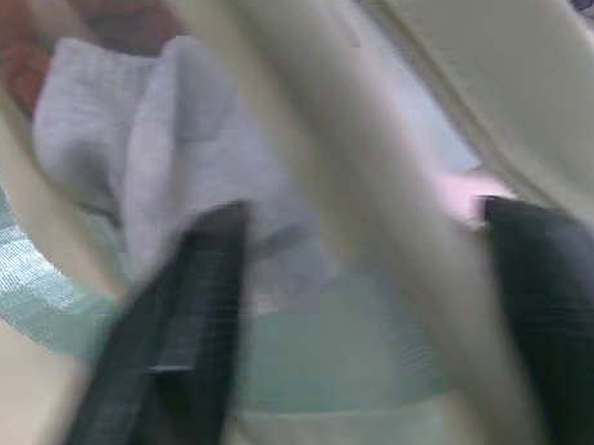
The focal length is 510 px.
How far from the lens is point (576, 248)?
0.225 feet

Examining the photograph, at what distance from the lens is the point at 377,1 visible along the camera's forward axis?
0.10m

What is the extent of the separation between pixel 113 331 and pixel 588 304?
61 mm

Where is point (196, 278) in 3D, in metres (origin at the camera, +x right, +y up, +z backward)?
(-0.014, -0.008, -0.071)

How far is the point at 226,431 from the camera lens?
7.8 centimetres

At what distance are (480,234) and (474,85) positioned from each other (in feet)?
0.13

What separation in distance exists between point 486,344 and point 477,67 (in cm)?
6.3

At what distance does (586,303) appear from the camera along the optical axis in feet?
0.20

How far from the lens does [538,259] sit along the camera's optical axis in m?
0.07

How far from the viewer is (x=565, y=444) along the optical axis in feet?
0.22

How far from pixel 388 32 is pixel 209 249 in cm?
6.0

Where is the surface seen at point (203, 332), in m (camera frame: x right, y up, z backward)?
(-0.012, -0.014, -0.065)

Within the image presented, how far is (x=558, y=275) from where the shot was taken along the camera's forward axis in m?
0.07

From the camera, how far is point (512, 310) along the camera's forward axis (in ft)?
0.25

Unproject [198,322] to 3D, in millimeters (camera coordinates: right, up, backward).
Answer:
(-12, -13, -65)

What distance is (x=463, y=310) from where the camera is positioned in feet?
0.25
